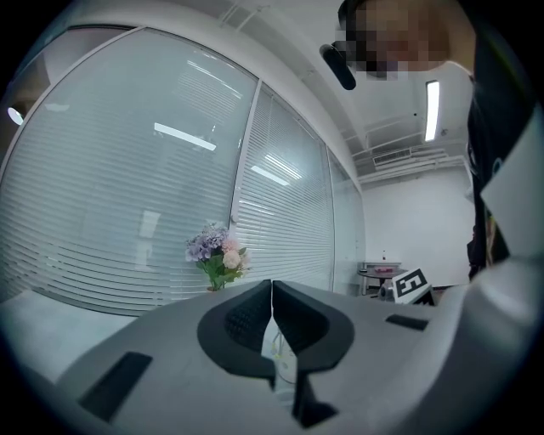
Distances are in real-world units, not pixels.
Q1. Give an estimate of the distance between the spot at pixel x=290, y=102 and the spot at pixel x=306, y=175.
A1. Best guess: 0.78 metres.

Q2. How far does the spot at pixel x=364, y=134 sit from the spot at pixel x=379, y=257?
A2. I'd say 2.65 metres.

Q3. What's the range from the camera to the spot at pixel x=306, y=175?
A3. Depth: 1.00 metres.

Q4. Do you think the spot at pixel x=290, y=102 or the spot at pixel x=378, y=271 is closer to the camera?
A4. Should be the spot at pixel x=290, y=102.

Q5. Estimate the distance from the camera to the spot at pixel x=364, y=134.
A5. It's 2.09 metres away.

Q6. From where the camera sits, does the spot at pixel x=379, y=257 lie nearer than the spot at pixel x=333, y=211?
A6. No

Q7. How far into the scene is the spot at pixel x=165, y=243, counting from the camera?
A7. Around 0.36 metres.

